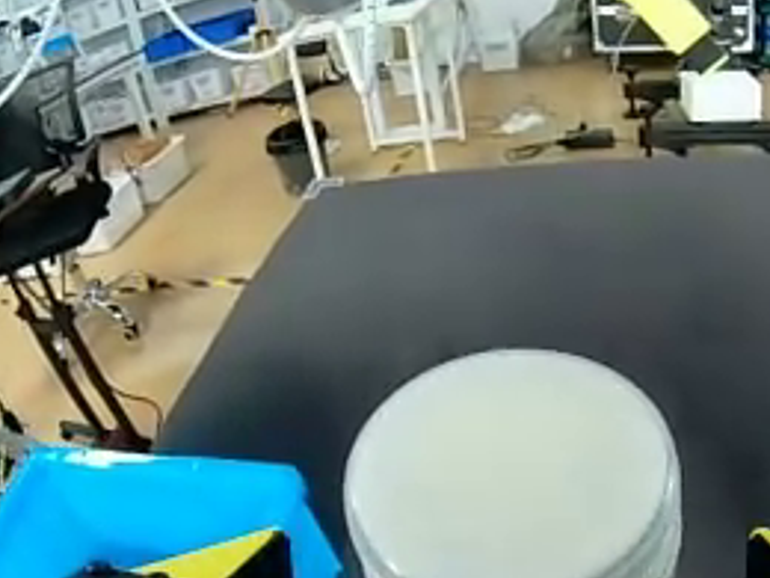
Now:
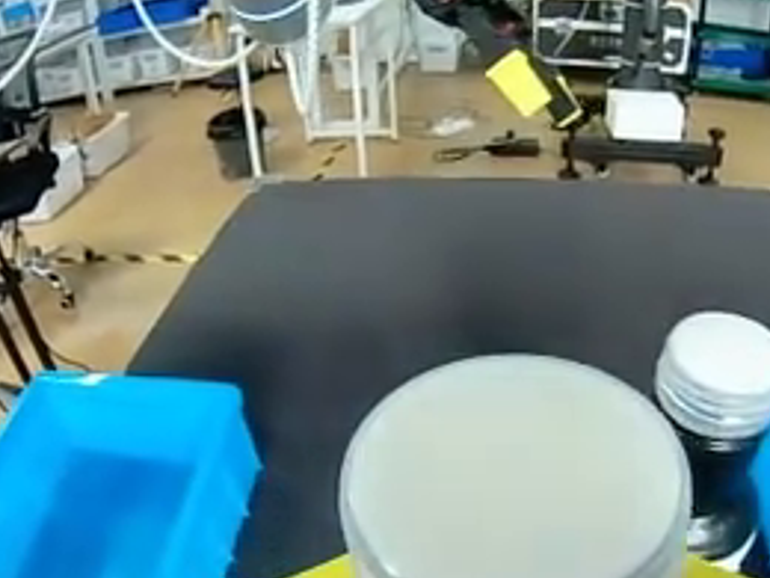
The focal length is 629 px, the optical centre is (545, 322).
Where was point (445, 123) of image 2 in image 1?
[514, 120]
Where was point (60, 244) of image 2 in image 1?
[121, 274]
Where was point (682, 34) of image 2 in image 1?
[746, 11]
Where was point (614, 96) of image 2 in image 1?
[687, 78]
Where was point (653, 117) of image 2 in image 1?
[728, 96]
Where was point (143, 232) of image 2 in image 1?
[208, 255]
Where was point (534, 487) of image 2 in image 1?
moved
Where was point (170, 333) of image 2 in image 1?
[215, 372]
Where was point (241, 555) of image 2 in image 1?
out of view
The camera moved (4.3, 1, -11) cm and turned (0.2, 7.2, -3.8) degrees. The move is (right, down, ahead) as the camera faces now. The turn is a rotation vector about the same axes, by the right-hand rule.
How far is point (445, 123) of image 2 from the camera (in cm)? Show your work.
Match in image 1: (514, 120)
Lens distortion: too large to triangulate
Estimated depth: about 302.3 cm
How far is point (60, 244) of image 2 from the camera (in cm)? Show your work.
Match in image 1: (121, 274)
Lens distortion: too large to triangulate
Estimated depth: about 200.5 cm
